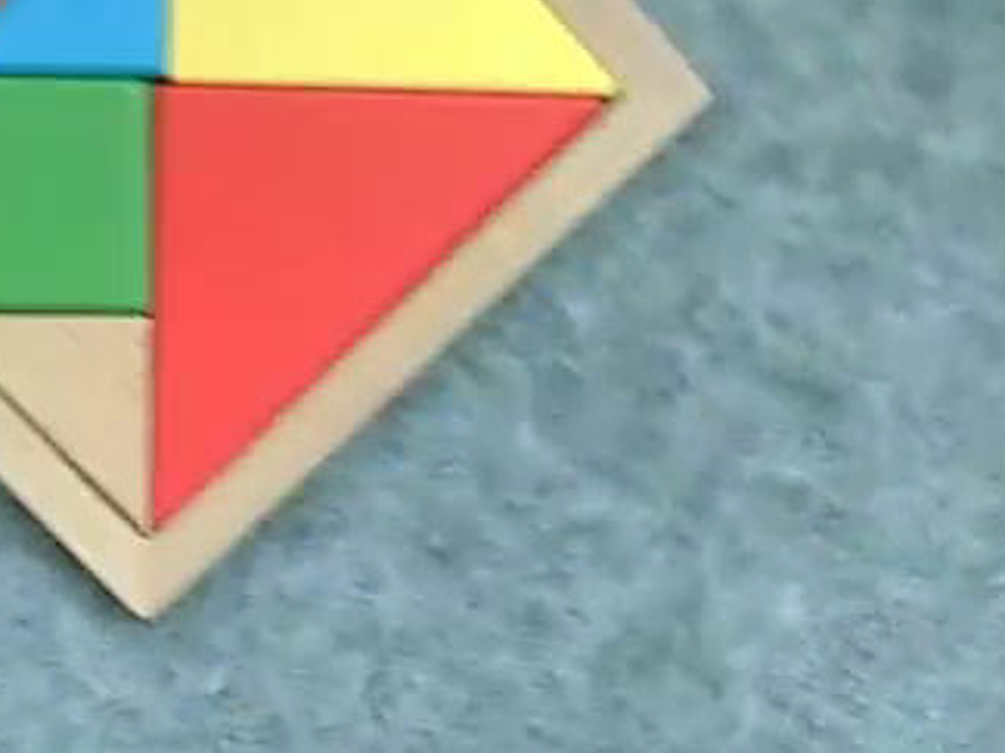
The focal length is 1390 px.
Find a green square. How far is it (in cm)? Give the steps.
Pixel: (29, 165)
Opposite edges: (31, 312), (34, 80)
Span in pixels = sqrt((34 - 31)^2 + (312 - 80)^2) = 232 px
True span ≈ 3.4 cm
Distance = focal length * true span / span in pixels = 1390 * 3.4 / 232 = 20.4 cm
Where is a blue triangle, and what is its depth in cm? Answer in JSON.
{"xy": [85, 13], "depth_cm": 21.0}
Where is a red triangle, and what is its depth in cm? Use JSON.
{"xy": [311, 206], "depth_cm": 21.4}
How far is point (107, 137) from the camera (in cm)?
21.2
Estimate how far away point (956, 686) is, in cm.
23.7
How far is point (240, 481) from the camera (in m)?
0.22
